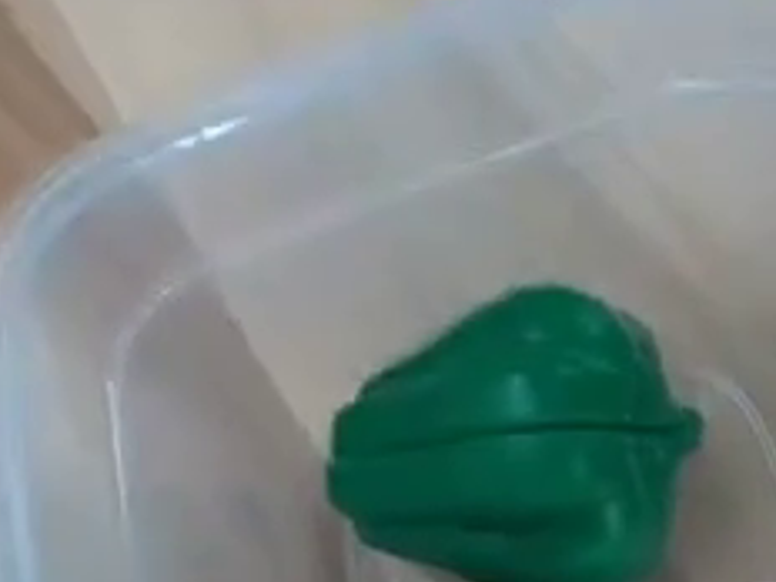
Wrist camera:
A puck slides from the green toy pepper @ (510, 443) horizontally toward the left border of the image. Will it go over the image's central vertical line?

yes

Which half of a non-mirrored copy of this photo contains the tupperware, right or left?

right

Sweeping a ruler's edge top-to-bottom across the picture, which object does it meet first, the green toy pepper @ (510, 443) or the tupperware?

the tupperware

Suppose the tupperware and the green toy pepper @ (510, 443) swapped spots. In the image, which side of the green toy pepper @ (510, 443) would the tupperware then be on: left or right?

left

